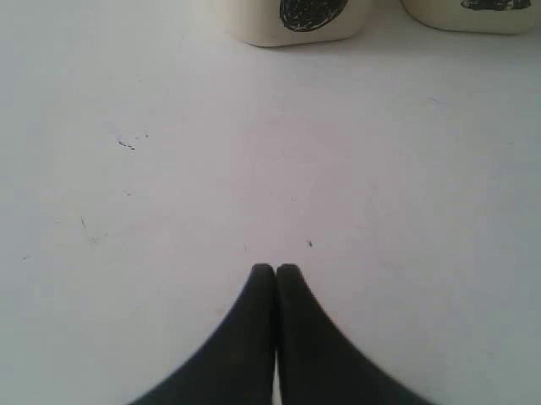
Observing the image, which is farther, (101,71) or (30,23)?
(30,23)

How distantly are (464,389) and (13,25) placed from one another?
17.78 inches

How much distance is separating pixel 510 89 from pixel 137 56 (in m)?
0.35

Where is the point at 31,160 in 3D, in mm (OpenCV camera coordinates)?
(-156, -15, 277)

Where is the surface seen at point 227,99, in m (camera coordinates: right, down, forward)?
(-0.034, -0.070, 0.346)

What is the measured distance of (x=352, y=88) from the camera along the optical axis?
376 millimetres

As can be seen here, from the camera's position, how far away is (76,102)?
323mm

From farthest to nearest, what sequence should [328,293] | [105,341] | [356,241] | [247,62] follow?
1. [247,62]
2. [356,241]
3. [328,293]
4. [105,341]

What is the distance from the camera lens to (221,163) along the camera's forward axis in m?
0.29

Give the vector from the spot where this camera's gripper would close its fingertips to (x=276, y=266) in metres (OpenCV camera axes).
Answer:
(0.003, 0.016, 0.120)

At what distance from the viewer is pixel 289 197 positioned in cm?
27.9

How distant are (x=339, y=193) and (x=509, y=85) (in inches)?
9.43

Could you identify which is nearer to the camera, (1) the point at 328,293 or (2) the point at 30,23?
(1) the point at 328,293

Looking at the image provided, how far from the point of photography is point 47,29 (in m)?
0.39

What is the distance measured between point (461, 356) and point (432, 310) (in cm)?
2.6

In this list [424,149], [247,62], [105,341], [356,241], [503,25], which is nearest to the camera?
[105,341]

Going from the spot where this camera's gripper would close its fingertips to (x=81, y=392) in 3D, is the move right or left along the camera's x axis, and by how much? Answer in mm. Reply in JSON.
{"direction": "left", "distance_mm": 84}

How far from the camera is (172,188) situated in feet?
0.90

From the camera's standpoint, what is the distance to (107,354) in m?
0.20

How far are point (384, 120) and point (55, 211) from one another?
0.25 meters

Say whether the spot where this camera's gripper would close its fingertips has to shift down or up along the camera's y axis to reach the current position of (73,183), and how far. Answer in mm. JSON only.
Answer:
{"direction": "up", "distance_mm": 32}

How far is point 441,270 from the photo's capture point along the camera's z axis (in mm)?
252

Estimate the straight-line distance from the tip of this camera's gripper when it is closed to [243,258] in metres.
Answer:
0.12

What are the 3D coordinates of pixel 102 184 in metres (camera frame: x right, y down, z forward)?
(-0.107, 0.000, 0.269)

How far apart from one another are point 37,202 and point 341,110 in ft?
0.77

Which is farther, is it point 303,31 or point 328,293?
point 303,31

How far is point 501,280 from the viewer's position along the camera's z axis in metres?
0.25
